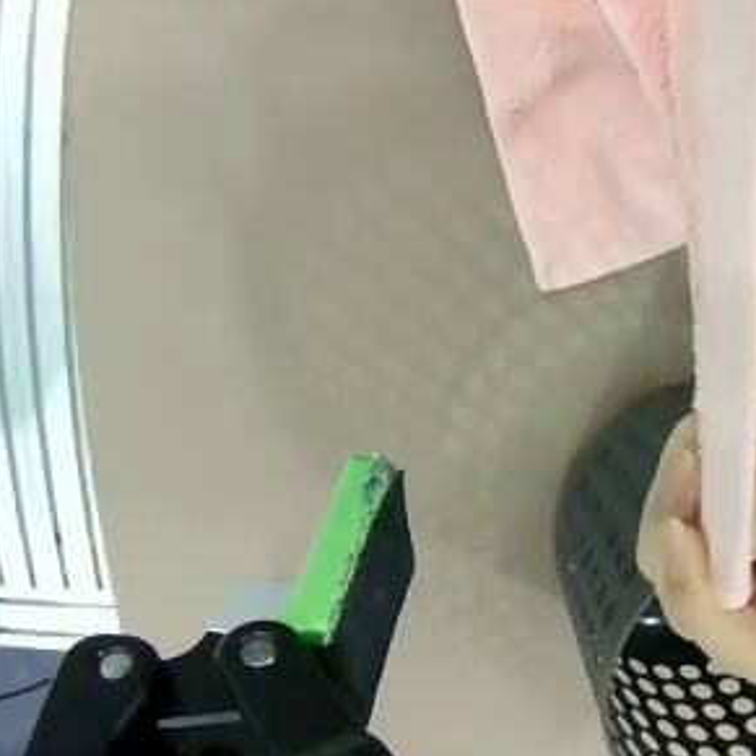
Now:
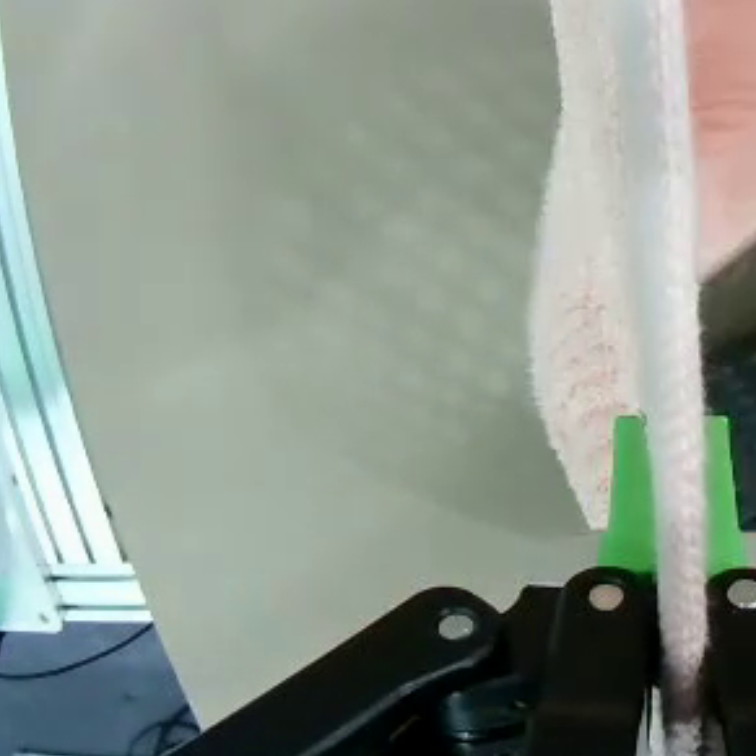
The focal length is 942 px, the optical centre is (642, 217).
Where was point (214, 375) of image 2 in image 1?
[216, 386]
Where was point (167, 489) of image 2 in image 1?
[154, 490]
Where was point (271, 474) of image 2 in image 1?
[253, 482]
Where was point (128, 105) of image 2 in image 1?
[179, 140]
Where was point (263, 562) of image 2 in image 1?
[232, 567]
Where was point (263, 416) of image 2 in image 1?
[254, 428]
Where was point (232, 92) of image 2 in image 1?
[271, 141]
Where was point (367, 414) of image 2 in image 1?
[346, 433]
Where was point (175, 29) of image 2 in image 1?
[230, 82]
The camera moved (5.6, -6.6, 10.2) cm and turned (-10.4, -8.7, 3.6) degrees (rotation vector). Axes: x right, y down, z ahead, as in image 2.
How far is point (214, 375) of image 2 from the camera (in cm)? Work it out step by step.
In image 1: (216, 386)
Lens distortion: too large to triangulate
Depth ≈ 44.8 cm
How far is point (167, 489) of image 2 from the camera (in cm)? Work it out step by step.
In image 1: (154, 490)
Lens distortion: too large to triangulate
Depth ≈ 45.9 cm
